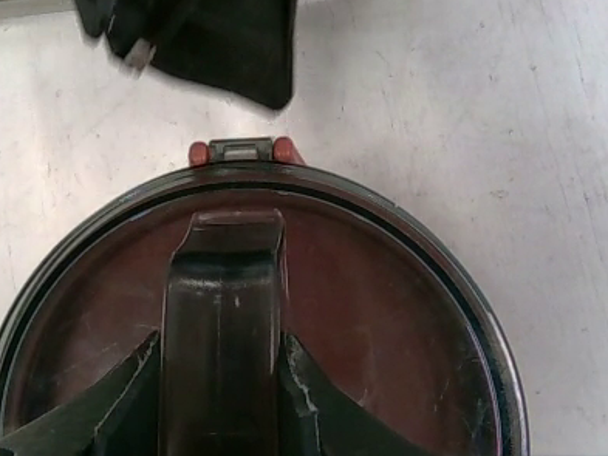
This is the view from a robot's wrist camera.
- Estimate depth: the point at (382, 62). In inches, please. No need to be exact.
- 13 in
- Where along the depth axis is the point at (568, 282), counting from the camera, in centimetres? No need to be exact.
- 30 cm
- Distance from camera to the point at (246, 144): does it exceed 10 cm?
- yes
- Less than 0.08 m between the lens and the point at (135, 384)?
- no
